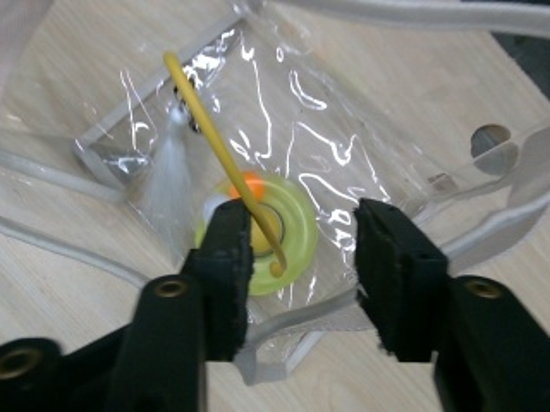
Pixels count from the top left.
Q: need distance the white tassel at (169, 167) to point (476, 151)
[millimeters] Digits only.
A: 281
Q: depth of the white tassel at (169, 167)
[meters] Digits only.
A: 0.30
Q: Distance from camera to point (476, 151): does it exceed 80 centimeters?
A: No
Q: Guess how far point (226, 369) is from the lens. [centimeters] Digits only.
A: 29
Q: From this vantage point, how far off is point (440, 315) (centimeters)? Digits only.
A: 7
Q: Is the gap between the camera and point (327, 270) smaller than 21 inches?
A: Yes
